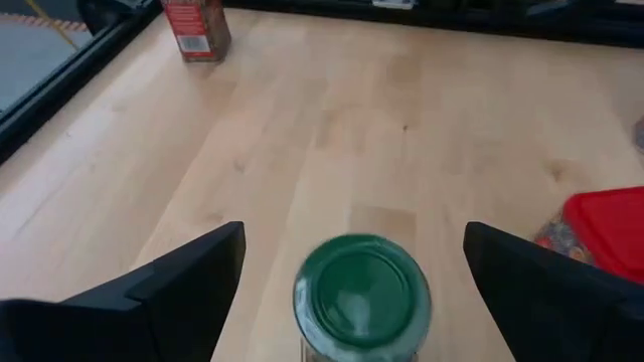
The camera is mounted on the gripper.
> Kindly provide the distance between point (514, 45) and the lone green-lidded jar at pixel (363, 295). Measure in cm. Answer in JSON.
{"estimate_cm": 40.7}
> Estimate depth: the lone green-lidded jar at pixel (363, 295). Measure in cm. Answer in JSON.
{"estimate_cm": 10.3}
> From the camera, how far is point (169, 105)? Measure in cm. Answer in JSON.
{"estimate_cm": 32.1}
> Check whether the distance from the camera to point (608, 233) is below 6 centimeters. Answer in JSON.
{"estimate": false}
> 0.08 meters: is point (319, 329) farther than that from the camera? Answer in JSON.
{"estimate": true}
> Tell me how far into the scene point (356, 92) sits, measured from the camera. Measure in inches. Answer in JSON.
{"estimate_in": 13.1}
